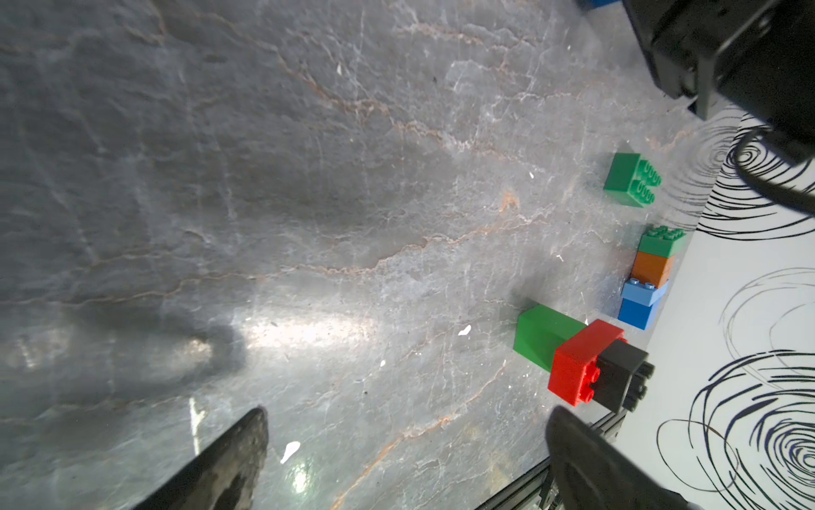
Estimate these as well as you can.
In this image, the green square brick @ [663, 239] sits on the gripper's right.
Looking through the camera, the green square brick @ [663, 239] is about 13.7 in away.
In this image, the blue brick @ [638, 314] sits on the gripper's right.
In the gripper's forward direction, the gap from the tips to the blue brick @ [638, 314] measures 9.6 in.
